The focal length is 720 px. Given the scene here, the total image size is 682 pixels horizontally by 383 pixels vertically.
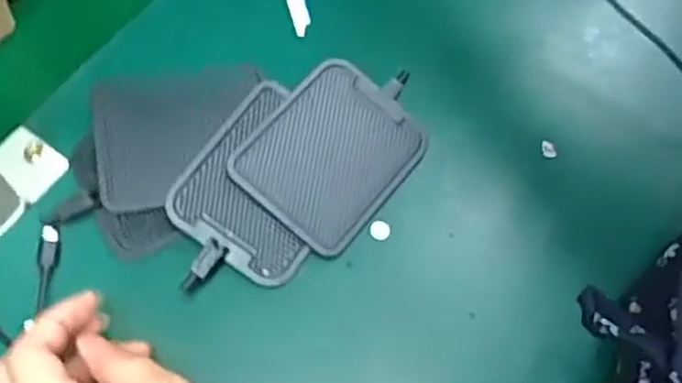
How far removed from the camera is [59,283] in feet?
1.236

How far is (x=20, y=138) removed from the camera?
40.6 centimetres

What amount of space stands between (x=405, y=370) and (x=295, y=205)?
106 millimetres

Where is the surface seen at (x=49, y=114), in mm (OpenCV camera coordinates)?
(-170, -45, 420)

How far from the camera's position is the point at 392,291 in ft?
1.281

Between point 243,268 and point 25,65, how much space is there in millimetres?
213

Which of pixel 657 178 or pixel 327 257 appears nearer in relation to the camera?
pixel 327 257

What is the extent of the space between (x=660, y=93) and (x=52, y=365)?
0.382 meters

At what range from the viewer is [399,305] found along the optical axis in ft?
1.272

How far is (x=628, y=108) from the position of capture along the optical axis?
45.7 centimetres

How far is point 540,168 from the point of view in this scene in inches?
17.83

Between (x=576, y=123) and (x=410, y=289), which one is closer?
(x=410, y=289)

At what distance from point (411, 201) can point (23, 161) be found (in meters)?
0.224

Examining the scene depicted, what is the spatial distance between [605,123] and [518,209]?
0.085 meters

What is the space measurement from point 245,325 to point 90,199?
10.8 centimetres

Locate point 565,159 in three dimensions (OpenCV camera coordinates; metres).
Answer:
(0.142, -0.020, 0.455)

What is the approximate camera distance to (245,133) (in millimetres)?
398

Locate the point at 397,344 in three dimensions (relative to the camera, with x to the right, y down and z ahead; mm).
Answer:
(30, 81, 382)

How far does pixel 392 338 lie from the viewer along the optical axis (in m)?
0.383

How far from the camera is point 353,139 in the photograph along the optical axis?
41.0cm
